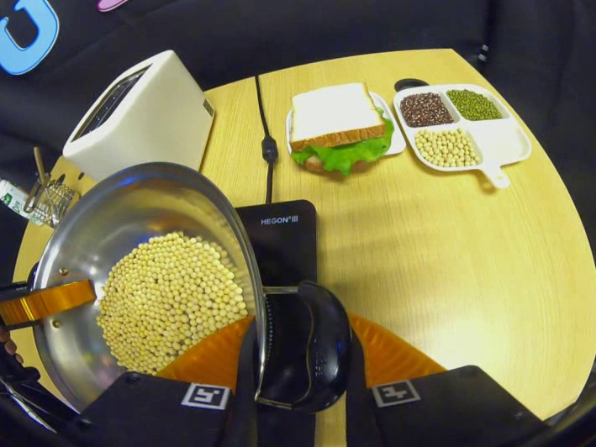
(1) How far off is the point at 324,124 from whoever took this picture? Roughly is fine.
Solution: 27 cm from the camera.
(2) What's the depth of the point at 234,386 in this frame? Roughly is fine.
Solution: Close to 8 cm.
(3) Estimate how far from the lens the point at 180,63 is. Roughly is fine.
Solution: That's 31 cm.
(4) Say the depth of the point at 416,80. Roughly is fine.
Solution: Around 33 cm.
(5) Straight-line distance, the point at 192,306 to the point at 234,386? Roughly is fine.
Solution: I'd say 13 cm.
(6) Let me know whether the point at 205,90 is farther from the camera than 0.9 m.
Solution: no
